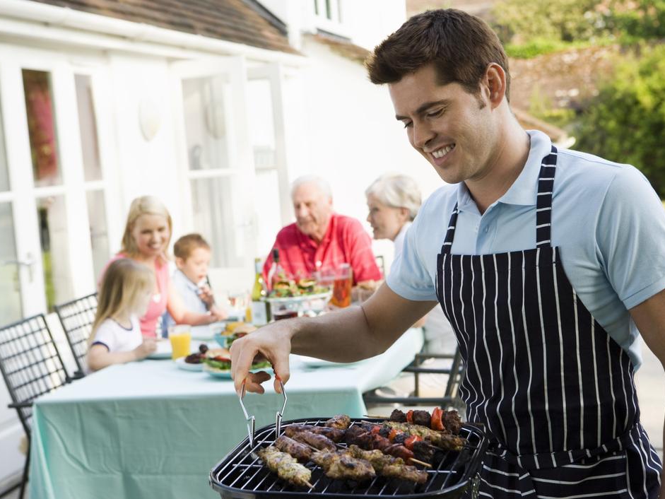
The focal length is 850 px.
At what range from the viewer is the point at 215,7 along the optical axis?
7836 millimetres

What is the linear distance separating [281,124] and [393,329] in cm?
545

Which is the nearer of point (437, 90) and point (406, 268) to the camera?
point (437, 90)

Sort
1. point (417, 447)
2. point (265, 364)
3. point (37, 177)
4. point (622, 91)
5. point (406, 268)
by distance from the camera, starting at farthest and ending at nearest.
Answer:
point (622, 91) → point (37, 177) → point (265, 364) → point (406, 268) → point (417, 447)

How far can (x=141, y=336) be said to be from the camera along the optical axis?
438 cm

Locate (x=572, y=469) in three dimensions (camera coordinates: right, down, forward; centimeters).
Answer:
(47, 43, 167)

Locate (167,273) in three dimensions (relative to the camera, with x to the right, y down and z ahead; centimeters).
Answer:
(-99, 14, 513)

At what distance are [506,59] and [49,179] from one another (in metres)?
4.32

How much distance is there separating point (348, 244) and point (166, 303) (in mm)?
1289

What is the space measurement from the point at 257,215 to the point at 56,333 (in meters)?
2.65

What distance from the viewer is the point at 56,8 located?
497 cm

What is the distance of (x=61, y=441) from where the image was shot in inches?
122

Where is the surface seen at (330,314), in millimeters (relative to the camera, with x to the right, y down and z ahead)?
(-5, 155, 2047)

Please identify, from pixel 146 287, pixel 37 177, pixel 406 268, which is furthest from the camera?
pixel 37 177

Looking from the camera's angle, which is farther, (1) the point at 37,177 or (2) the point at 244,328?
(1) the point at 37,177

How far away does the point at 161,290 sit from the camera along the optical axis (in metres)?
4.99

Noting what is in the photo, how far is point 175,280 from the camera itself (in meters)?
5.38

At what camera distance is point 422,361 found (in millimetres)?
4740

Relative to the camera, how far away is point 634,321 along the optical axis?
5.30 ft

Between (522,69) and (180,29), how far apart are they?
1760 centimetres

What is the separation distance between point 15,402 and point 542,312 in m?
2.74

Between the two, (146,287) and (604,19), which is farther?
(604,19)

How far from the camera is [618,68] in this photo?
20.5 m
